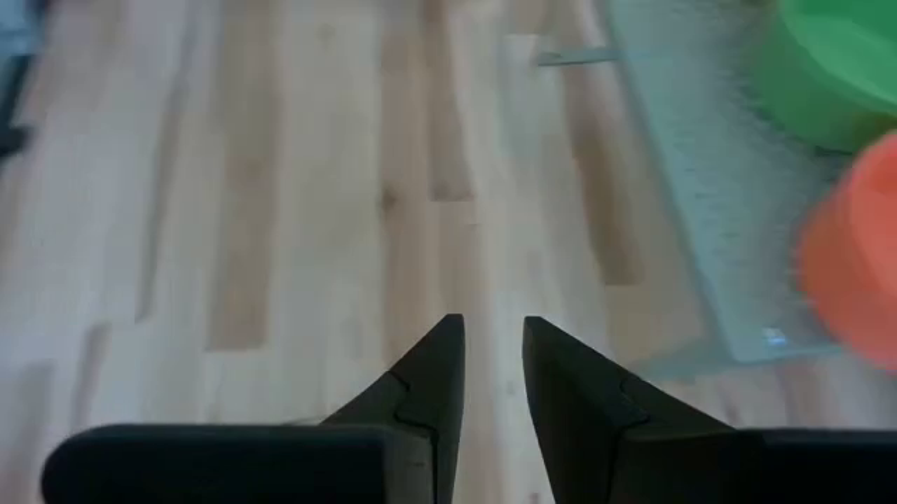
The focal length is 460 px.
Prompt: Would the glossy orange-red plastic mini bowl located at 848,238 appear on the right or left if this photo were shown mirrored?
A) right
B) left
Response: B

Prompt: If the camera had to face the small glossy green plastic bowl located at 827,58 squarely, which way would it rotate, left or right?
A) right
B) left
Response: A

